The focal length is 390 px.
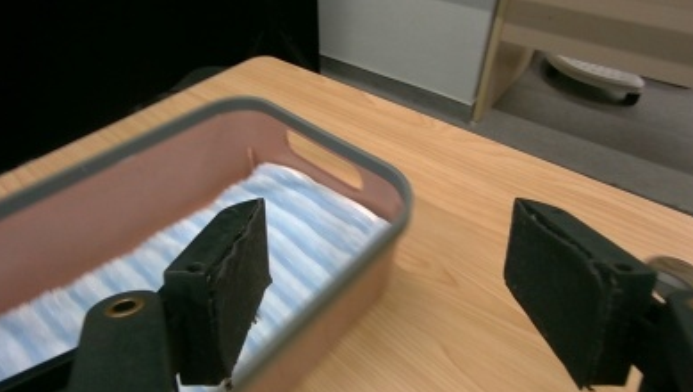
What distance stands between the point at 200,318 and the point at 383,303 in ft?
0.726

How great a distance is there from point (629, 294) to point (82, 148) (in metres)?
0.490

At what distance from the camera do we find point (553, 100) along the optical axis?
1.539 m

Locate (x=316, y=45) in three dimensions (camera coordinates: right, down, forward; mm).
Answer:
(-108, -544, 1404)

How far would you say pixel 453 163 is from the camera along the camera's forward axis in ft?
1.270

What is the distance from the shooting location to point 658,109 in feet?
4.840

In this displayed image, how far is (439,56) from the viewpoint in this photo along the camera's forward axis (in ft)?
4.511

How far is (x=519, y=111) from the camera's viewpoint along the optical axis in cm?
149.0

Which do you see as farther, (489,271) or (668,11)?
(668,11)

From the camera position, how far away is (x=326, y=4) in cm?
152.2

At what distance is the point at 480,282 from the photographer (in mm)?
286

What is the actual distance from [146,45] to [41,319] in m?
1.019

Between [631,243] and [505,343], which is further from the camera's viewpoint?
[631,243]

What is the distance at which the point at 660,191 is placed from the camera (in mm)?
1160

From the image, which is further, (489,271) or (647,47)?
(647,47)

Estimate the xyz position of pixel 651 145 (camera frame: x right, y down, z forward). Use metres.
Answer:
(1.068, -0.178, 1.322)

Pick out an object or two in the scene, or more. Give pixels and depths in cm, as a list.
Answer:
- towel (307, 207): 30.0 cm
